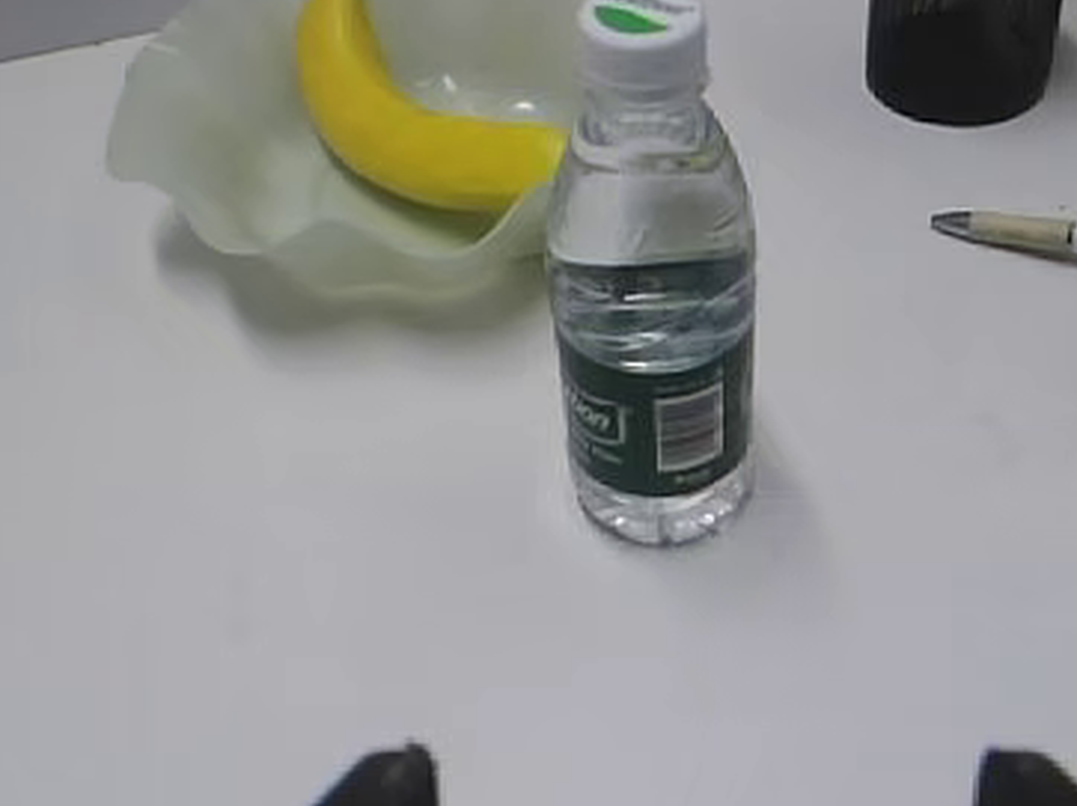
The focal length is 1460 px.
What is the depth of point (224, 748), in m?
0.408
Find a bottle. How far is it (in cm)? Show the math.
Location: (653, 307)
Endpoints: (548, 264), (754, 264)
Size in pixels = 754 - 548 = 206 px
True size ≈ 5.5 cm
Depth = focal length * true size / size in pixels = 1460 * 5.5 / 206 = 39.0 cm
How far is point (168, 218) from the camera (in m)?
0.577
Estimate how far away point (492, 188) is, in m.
0.532
